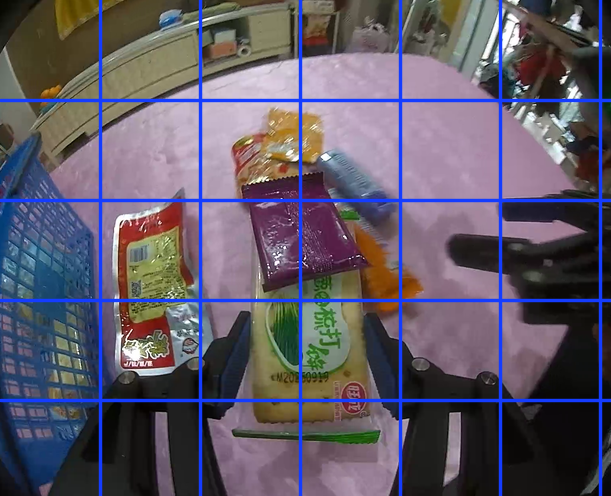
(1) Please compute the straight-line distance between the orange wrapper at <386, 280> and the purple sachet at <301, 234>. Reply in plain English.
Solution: Looks like 7.3 cm.
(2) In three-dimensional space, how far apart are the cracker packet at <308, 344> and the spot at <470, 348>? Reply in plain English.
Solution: I get 14.0 cm.
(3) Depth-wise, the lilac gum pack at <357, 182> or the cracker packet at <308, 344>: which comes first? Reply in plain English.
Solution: The cracker packet is the nearer one.
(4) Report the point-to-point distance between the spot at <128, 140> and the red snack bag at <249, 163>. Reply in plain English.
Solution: Around 21.4 cm, point to point.
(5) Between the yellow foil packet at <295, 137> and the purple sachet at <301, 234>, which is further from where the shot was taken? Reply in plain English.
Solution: The yellow foil packet is more distant.
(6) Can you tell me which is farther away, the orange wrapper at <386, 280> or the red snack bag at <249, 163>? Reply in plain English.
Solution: Farther: the red snack bag
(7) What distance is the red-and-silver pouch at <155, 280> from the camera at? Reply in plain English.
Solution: Approximately 16.0 cm.
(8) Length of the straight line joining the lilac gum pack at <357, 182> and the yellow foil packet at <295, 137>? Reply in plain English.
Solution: I'd say 8.4 cm.
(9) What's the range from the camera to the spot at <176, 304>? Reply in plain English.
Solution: 15.5 cm, roughly.
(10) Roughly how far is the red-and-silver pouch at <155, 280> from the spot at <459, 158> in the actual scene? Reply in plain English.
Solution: The distance is about 34.3 cm.
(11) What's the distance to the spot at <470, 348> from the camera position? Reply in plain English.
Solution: It's about 14.9 cm away.
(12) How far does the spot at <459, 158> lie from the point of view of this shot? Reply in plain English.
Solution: Close to 24.5 cm.
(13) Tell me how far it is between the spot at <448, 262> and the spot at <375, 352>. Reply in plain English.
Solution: I'd say 13.3 cm.
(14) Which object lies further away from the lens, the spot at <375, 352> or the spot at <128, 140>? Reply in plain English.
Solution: The spot at <128, 140>.
